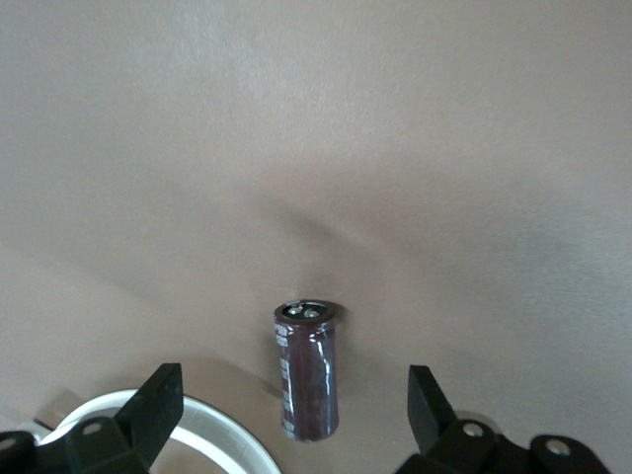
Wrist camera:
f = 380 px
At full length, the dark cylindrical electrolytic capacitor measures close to 2.6 inches.
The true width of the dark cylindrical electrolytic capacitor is 1.0 inches.
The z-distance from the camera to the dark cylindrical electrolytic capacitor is 7.0 inches.
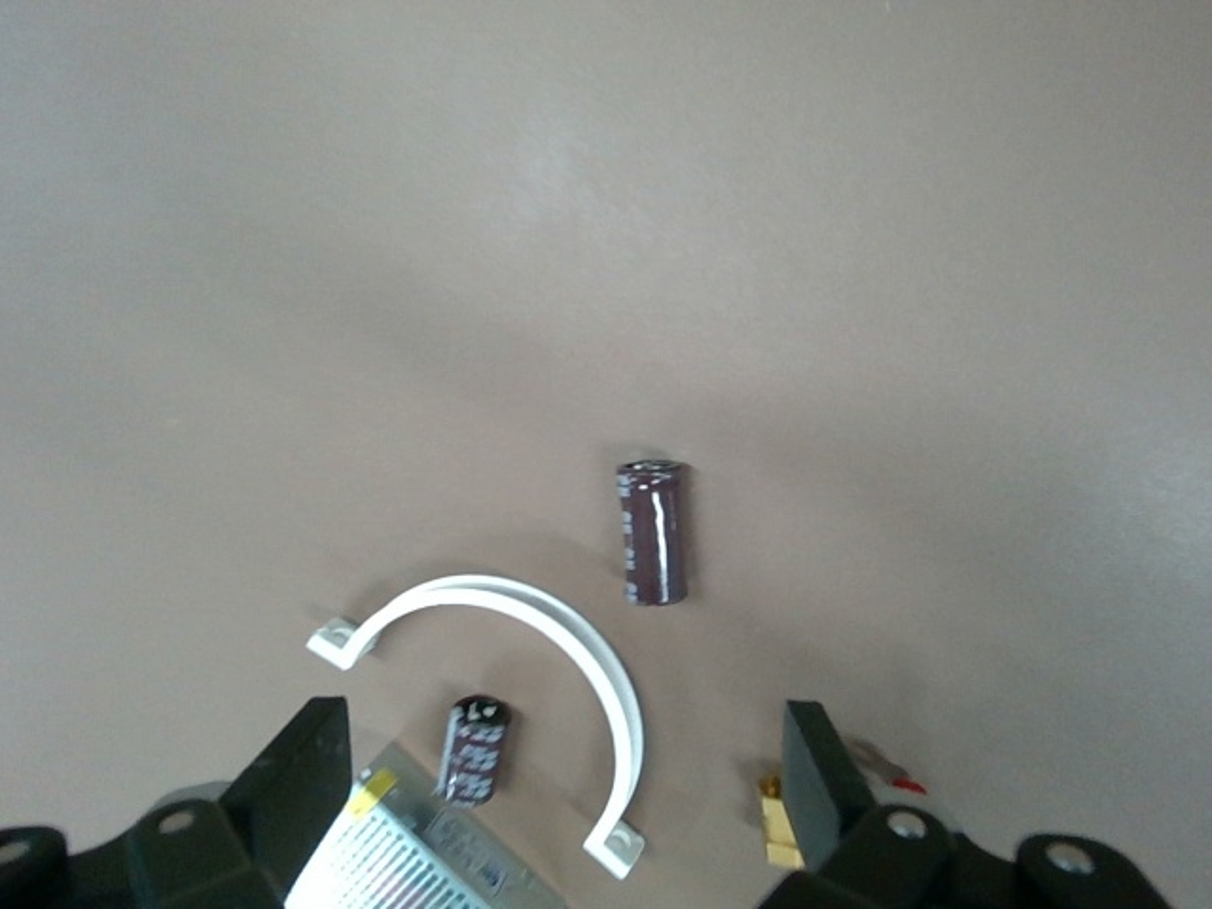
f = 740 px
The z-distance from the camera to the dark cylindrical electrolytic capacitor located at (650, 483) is 12.5 inches.
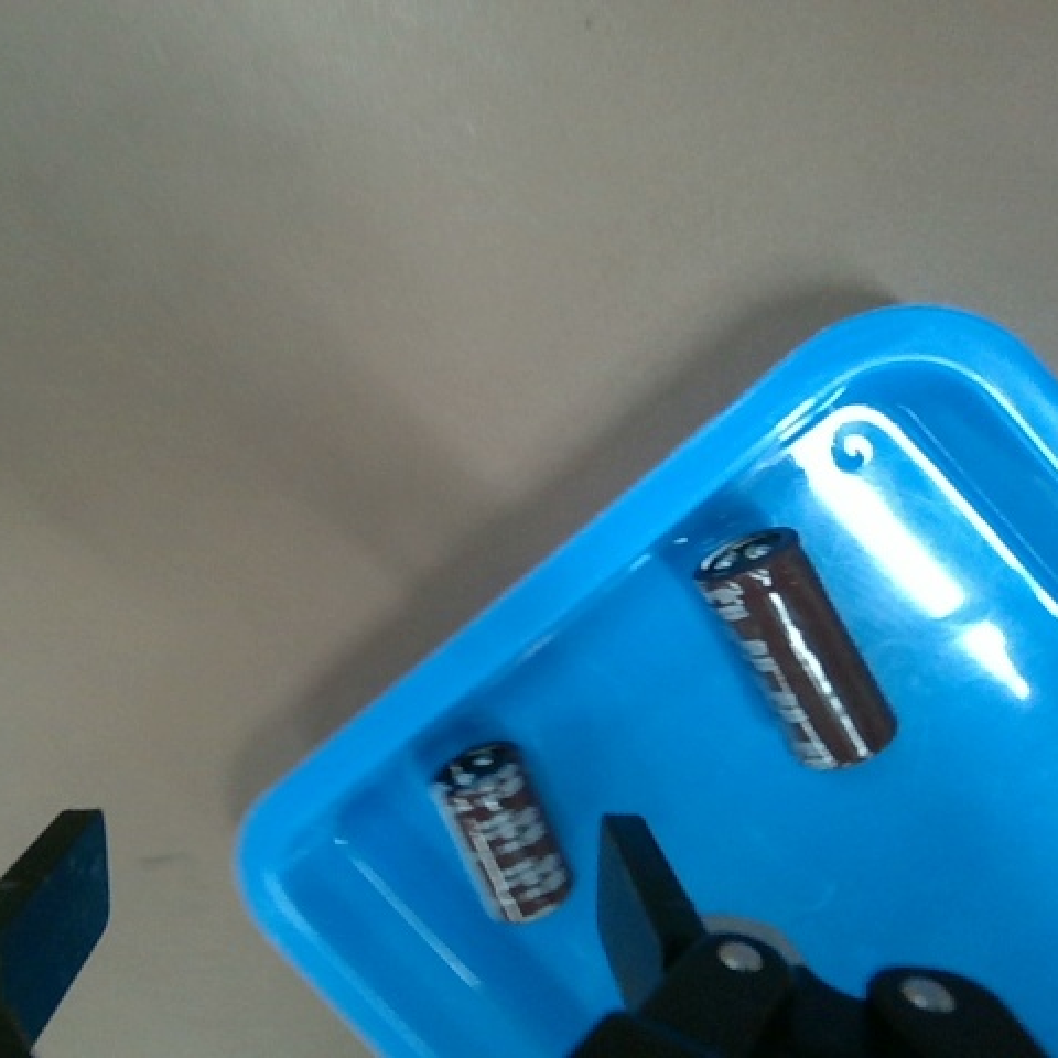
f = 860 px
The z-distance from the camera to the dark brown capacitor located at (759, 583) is 8.6 inches.
